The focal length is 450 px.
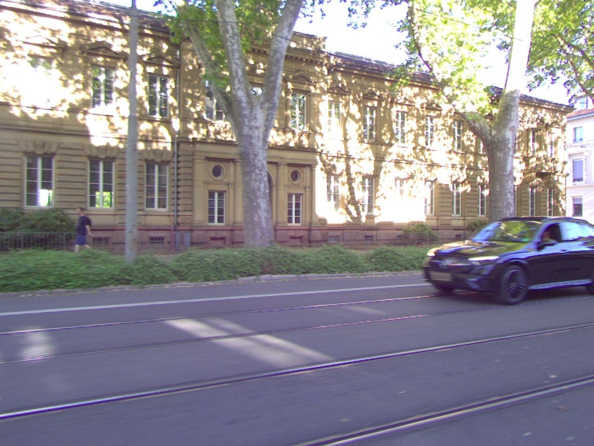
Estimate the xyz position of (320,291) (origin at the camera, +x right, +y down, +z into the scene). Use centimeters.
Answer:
(45, 128, 865)

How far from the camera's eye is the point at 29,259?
974 cm

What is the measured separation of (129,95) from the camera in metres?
10.9

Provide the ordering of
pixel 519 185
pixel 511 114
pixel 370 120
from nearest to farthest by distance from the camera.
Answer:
pixel 511 114 → pixel 370 120 → pixel 519 185

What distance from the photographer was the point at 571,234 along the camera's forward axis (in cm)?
968

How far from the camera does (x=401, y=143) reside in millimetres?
28722

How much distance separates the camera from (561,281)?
34.7ft

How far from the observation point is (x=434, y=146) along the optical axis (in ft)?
98.6

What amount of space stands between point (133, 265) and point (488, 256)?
7.81 metres

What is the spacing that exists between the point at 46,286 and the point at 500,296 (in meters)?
8.96

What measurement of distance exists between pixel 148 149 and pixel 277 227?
7.39 metres

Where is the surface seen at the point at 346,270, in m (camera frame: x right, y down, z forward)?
(1.41, 1.27, 12.54)

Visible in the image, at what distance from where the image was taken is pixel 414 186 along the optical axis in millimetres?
29186

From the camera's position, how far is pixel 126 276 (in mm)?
10307

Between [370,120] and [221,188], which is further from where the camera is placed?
[370,120]

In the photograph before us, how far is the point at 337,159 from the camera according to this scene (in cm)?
2636

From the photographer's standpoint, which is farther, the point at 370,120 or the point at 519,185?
the point at 519,185

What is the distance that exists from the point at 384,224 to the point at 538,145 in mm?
15399

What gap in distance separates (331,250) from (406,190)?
56.0ft

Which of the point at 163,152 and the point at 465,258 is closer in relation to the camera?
the point at 465,258

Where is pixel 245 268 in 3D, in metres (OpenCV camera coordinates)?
(-1.34, 1.12, 11.61)

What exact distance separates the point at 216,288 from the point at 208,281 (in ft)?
3.62

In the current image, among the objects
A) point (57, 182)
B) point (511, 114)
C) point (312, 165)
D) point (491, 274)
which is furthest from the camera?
point (312, 165)
